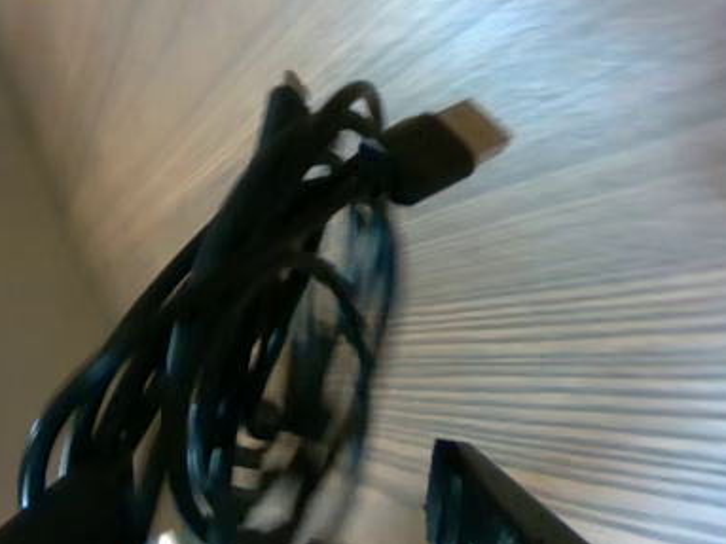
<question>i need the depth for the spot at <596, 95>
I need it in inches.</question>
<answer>Approximately 8.6 in.</answer>
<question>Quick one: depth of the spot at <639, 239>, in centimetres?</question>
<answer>Approximately 23.0 cm.</answer>
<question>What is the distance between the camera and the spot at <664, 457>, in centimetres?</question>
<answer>Approximately 26.2 cm.</answer>
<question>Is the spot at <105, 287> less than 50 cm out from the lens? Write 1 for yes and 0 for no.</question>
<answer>0</answer>
